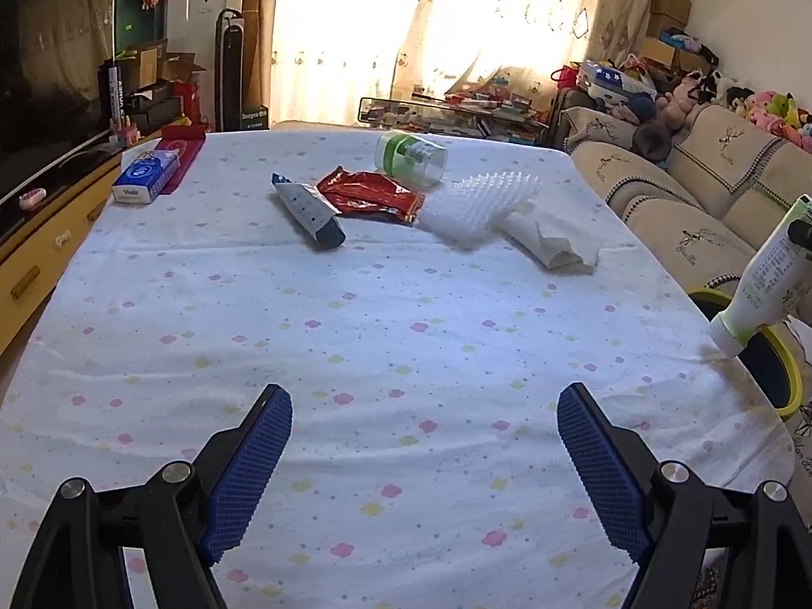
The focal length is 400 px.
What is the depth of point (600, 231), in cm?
43.6
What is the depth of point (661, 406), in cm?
23.4
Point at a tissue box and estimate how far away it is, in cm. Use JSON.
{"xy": [145, 177], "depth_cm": 33.5}
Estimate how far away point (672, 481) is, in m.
0.062
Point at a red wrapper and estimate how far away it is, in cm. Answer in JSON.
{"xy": [364, 191], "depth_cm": 38.2}
